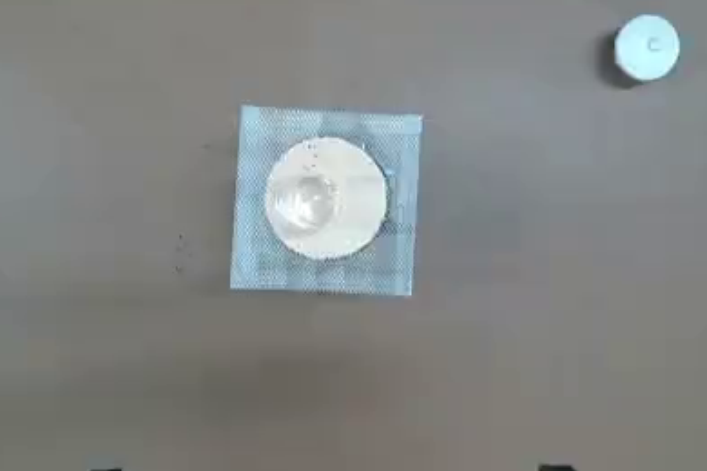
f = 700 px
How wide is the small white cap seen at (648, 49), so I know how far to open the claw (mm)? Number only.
50
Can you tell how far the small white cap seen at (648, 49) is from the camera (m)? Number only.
0.562
